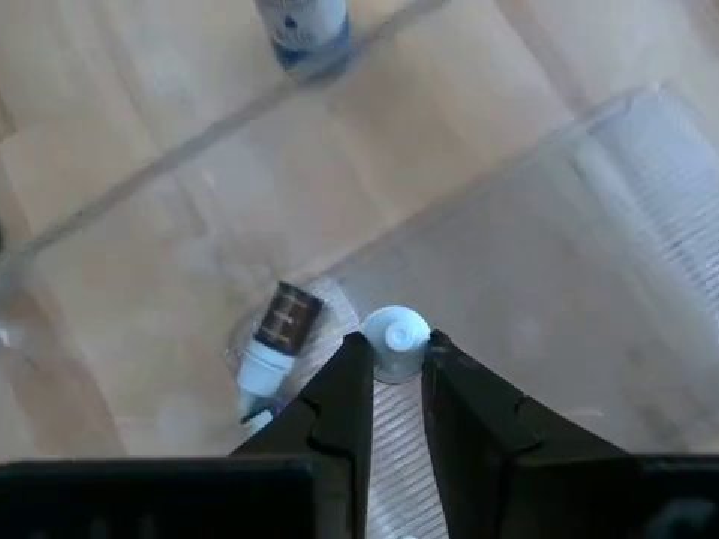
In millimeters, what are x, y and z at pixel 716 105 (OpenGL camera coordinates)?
(140, 64, -192)

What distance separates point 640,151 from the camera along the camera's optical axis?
0.19 metres

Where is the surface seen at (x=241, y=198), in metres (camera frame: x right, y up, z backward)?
(-0.049, 0.030, -0.202)

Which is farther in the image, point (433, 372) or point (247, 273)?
point (247, 273)

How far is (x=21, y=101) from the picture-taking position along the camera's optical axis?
0.22 metres

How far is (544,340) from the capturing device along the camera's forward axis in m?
0.18

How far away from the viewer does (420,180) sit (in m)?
0.20

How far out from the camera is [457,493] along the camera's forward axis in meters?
0.08

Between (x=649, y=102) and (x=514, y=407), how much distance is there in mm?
177

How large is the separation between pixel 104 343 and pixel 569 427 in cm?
18.7

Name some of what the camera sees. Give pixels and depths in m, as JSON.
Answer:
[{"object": "white-capped bottle", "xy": [394, 333], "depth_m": 0.100}]

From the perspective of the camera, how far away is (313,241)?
19.7 centimetres

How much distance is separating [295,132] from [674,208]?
0.501ft

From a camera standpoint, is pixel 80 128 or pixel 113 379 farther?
pixel 80 128

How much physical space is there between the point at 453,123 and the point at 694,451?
154 mm

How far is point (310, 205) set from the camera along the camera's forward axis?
7.85 inches

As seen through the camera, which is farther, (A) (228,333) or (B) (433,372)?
(A) (228,333)

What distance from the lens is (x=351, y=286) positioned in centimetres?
19.3
